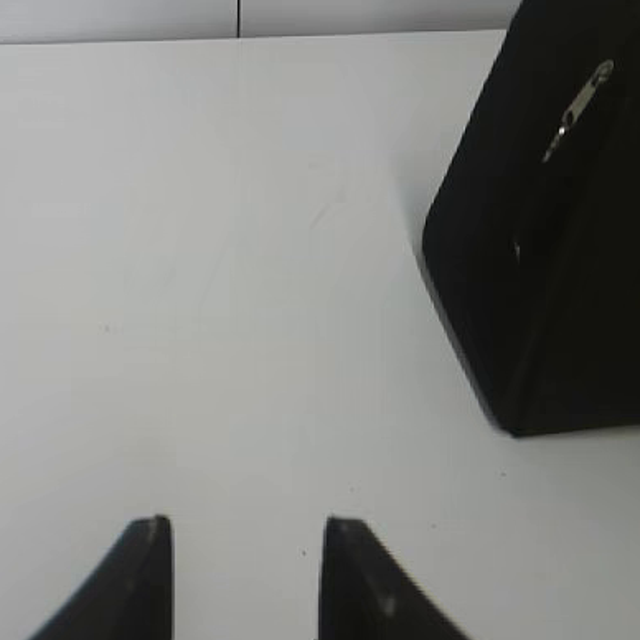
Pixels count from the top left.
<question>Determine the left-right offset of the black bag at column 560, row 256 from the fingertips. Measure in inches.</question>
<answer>right 5.7</answer>
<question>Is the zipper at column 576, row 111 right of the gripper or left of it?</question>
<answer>right</answer>
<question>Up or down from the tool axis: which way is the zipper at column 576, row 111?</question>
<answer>up</answer>
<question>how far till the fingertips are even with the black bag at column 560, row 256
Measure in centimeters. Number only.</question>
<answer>25.7</answer>
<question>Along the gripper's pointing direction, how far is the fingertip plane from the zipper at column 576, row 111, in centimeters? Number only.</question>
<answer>25.1</answer>
